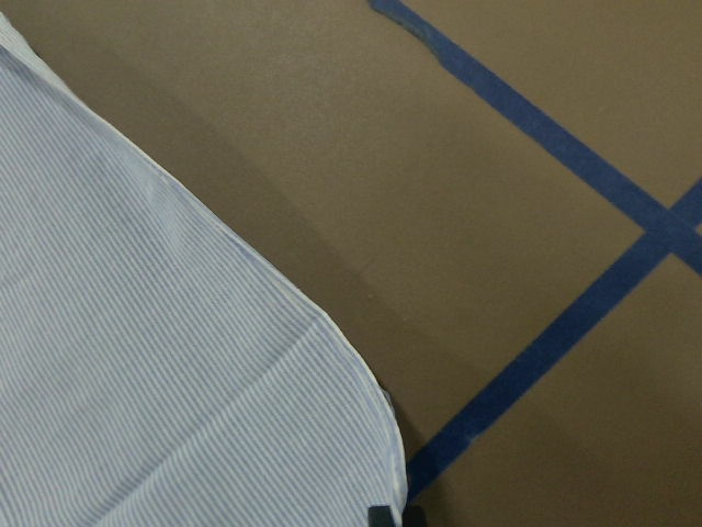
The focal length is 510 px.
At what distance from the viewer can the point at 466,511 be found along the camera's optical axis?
0.169 meters

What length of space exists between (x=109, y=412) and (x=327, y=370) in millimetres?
97

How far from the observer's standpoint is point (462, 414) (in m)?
0.174

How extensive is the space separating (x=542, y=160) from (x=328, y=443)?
12.8 cm

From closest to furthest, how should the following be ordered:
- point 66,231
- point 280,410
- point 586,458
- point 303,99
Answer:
point 586,458 → point 280,410 → point 303,99 → point 66,231

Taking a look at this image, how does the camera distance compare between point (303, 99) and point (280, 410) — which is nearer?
point (280, 410)

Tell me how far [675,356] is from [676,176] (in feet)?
0.196

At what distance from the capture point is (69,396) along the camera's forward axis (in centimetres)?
21.7

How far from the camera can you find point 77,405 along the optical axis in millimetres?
215

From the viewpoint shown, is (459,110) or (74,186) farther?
(74,186)

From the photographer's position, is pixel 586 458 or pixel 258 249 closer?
pixel 586 458

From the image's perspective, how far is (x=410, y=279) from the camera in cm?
18.8

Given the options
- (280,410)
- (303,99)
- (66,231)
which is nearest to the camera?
(280,410)

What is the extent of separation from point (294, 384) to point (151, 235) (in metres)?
0.092

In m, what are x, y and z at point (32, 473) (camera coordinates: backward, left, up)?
(-0.214, 0.136, -0.090)

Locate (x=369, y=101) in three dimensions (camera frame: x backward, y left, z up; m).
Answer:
(-0.205, -0.007, 0.065)

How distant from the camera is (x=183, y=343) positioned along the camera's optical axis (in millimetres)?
207

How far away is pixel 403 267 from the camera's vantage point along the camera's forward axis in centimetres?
18.9

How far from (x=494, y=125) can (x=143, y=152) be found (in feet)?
0.503

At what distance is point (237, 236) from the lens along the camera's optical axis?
210 millimetres

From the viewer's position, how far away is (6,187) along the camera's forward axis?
24.9 centimetres

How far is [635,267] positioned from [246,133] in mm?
159

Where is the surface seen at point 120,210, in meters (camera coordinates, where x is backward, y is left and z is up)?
(-0.228, 0.104, 0.023)
